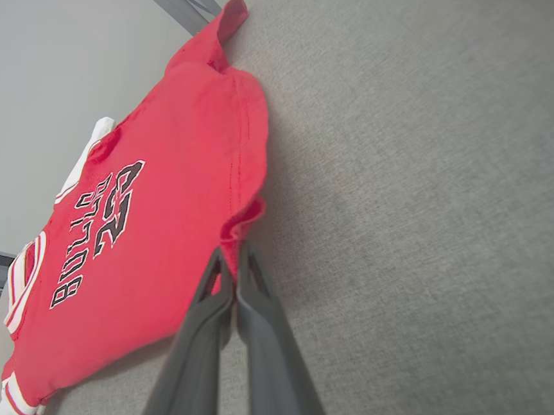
Estimate the real-world distance between the spot at pixel 306,237 and the spot at pixel 119,40. In centimeters, please. Just the number. Answer: 57.0
Figure out the depth difference between the spot at pixel 378,2 and the closer spot at pixel 306,237
In centimeters, please. Just the number. Answer: 3.1
From where this photo was taken, how far away is the spot at pixel 137,188 (centimeters)? Just the number. Answer: 22.5
